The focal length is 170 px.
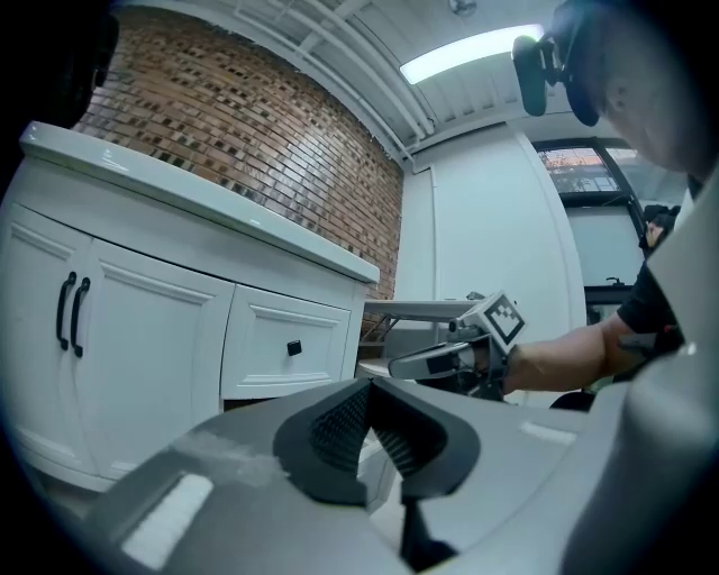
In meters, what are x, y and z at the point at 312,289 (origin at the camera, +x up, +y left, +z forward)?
(0.000, 0.115, 0.391)

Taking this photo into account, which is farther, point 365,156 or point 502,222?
point 365,156

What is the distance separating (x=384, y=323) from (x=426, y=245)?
0.72m

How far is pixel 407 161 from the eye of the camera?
1.66 meters

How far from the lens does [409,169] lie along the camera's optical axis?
5.308 ft

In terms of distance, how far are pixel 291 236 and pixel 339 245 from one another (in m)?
0.72

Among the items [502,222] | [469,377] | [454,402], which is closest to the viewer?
[454,402]

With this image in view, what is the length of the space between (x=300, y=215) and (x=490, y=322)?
92.4cm

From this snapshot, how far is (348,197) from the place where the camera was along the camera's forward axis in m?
1.08

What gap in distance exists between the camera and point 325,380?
0.40 m

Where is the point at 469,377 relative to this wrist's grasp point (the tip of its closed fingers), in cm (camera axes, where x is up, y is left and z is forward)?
(-6.7, -13.7, 8.2)

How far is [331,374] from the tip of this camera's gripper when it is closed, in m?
0.36

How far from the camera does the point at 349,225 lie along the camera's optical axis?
1.08 meters

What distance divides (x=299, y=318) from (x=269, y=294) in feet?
0.28

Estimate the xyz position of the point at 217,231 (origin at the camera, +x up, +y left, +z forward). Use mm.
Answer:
(105, 264, 247)

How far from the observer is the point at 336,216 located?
3.294 ft

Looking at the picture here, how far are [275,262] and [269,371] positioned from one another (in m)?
0.23

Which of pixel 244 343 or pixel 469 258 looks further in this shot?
pixel 469 258

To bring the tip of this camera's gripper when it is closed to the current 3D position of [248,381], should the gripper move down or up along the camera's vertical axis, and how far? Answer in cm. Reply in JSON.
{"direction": "down", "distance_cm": 13.3}

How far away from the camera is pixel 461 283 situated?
1066 millimetres

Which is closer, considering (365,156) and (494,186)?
(494,186)

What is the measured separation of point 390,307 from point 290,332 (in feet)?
1.58

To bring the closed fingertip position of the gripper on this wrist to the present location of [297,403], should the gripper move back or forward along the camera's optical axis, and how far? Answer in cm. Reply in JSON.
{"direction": "back", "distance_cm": 4.0}

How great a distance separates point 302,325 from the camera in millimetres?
370

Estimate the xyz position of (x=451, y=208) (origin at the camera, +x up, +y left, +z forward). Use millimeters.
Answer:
(668, -734, 1226)

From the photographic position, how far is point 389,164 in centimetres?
147.5

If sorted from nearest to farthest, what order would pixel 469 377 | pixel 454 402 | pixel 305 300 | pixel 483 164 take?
pixel 454 402 < pixel 469 377 < pixel 305 300 < pixel 483 164
